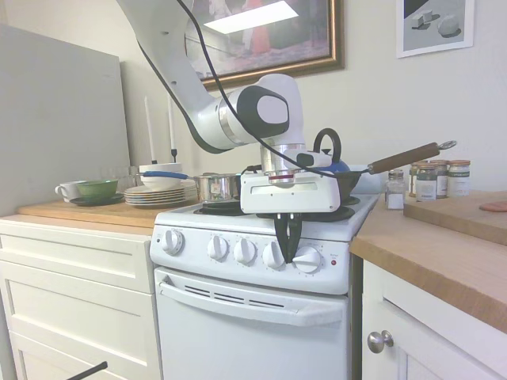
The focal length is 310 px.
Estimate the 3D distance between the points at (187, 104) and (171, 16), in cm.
15.4
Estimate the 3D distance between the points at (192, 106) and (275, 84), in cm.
15.1
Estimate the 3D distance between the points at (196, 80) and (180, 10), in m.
0.140
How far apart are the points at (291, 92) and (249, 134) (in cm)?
13.0
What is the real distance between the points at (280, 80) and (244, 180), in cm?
20.2
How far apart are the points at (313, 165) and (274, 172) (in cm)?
7.9
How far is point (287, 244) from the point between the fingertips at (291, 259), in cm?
3.4
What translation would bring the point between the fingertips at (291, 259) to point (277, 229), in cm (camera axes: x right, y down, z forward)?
-2.6, -5.8, -0.1
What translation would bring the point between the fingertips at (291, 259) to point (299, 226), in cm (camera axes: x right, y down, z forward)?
1.4, -6.6, -1.0
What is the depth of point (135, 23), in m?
0.437
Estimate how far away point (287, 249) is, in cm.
60.3
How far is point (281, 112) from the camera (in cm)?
51.6
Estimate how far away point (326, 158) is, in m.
0.553
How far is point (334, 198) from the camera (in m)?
0.538
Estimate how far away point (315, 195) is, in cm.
55.0
